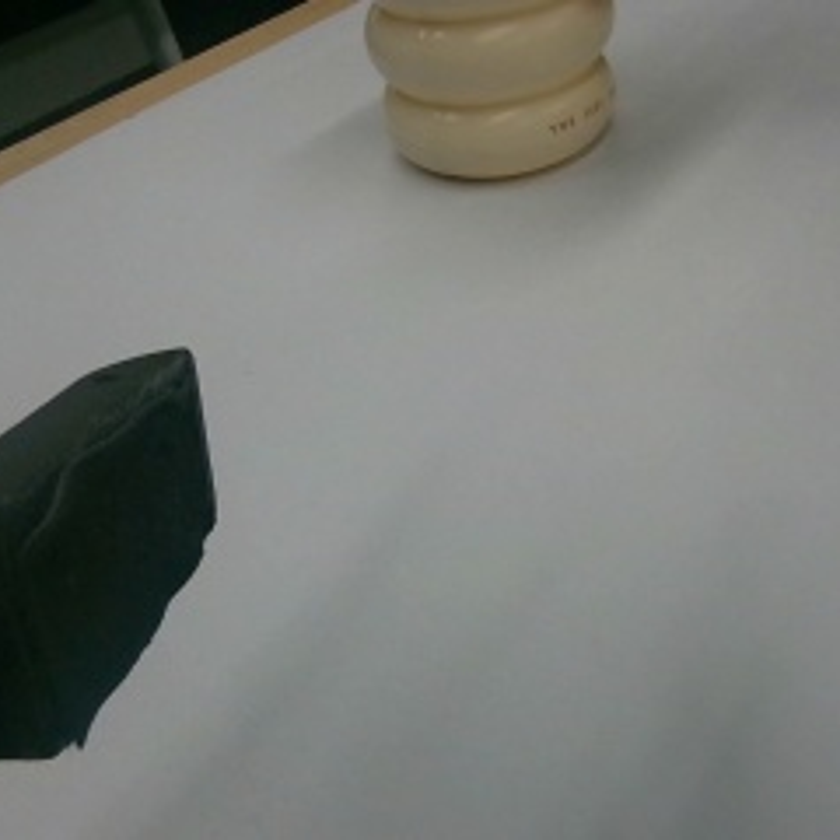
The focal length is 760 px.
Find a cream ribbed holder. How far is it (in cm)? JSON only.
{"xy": [491, 64], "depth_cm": 28.6}
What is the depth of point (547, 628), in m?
0.178
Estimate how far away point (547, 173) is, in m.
0.328
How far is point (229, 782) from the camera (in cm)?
16.2
